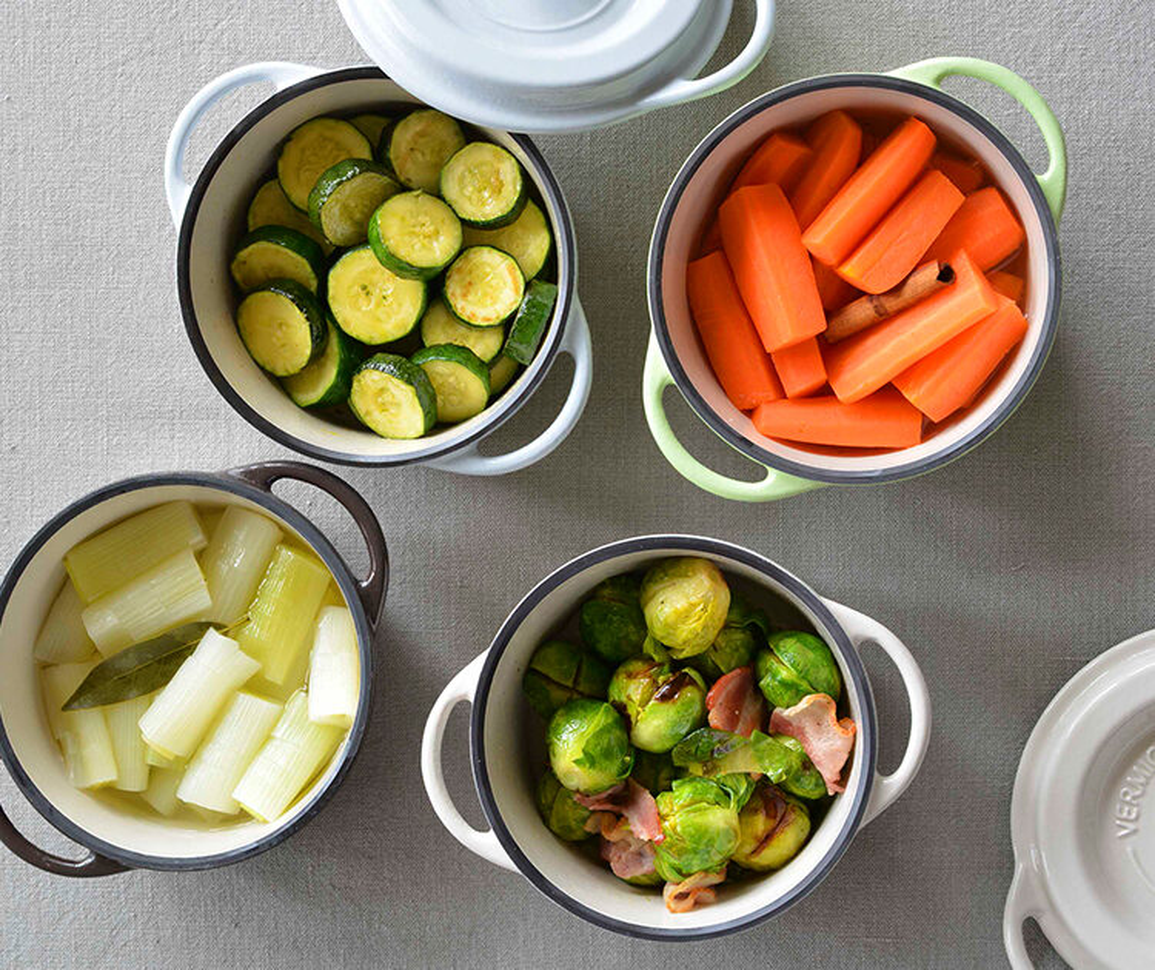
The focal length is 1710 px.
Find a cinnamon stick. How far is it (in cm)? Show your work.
Pixel: (889, 301)
Edge pixels: (826, 334), (950, 268)
Apparent size = √((950 − 826)² + (334 − 268)²) = 140 px
Actual size ≈ 5.4 cm
Depth = focal length × actual size / apparent size = 1710 × 5.4 / 140 = 66.0 cm
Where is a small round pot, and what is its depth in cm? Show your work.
Pixel: (522, 767)
Edge pixels: (425, 767), (929, 725)
Apparent size = √((929 − 425)² + (767 − 725)²) = 506 px
Actual size ≈ 19.0 cm
Depth = focal length × actual size / apparent size = 1710 × 19.0 / 506 = 64.2 cm
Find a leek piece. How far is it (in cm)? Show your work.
Pixel: (133, 548)
Edge pixels: (73, 578), (196, 516)
Apparent size = √((196 − 73)² + (578 − 516)²) = 138 px
Actual size ≈ 5.4 cm
Depth = focal length × actual size / apparent size = 1710 × 5.4 / 138 = 66.9 cm
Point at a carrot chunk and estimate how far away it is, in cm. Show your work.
Pixel: (909, 333)
Edge pixels: (832, 387), (986, 282)
Apparent size = √((986 − 832)² + (387 − 282)²) = 186 px
Actual size ≈ 7.1 cm
Depth = focal length × actual size / apparent size = 1710 × 7.1 / 186 = 65.3 cm
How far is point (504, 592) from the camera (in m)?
0.71
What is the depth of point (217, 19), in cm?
71.5
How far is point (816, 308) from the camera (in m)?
0.65
